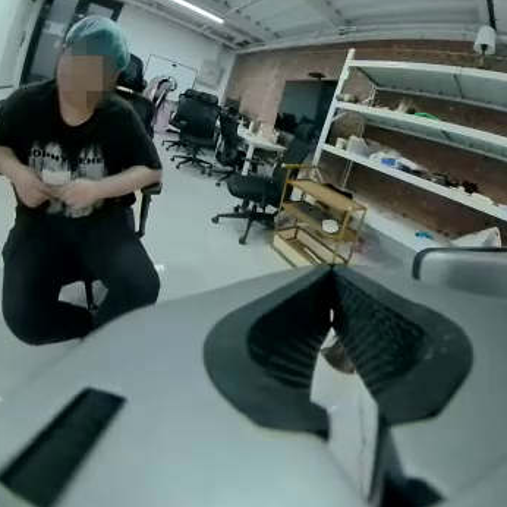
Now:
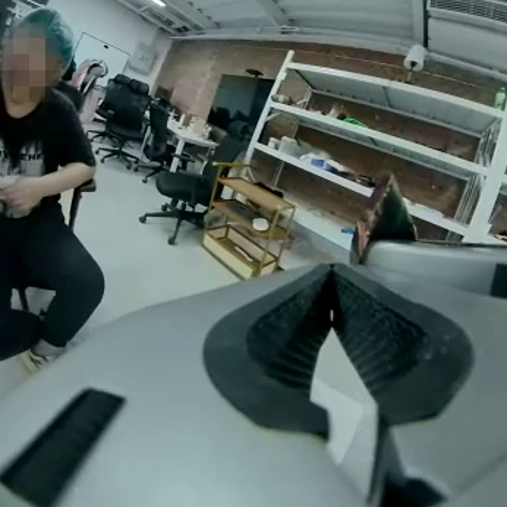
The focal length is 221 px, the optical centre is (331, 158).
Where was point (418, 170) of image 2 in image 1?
[497, 166]
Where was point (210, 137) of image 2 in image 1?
[278, 141]
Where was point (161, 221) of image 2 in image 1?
[233, 222]
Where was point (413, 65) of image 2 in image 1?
[485, 48]
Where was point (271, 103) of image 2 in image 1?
[336, 103]
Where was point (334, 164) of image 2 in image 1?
[406, 163]
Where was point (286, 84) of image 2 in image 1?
[350, 83]
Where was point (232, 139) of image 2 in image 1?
[299, 142]
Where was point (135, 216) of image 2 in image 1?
[208, 216]
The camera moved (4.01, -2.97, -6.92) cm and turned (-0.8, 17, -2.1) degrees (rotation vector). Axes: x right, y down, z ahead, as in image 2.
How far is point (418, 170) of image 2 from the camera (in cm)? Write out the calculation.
Same point in image 1: (497, 166)
Lens distortion: too large to triangulate
Depth ~ 207.2 cm
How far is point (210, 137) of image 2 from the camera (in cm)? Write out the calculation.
Same point in image 1: (278, 141)
Lens distortion: too large to triangulate
Depth ~ 308.2 cm
